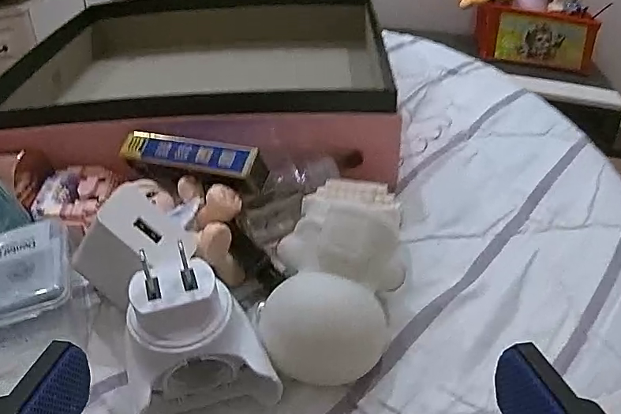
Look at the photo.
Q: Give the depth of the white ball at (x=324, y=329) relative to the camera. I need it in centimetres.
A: I'd say 16.5 centimetres.
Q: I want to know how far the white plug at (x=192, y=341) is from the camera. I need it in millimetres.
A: Maybe 150 millimetres.
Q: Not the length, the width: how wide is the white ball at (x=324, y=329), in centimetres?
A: Around 4.8 centimetres across.
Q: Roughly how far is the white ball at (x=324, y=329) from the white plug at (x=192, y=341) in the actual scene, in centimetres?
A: Looks like 4.6 centimetres.
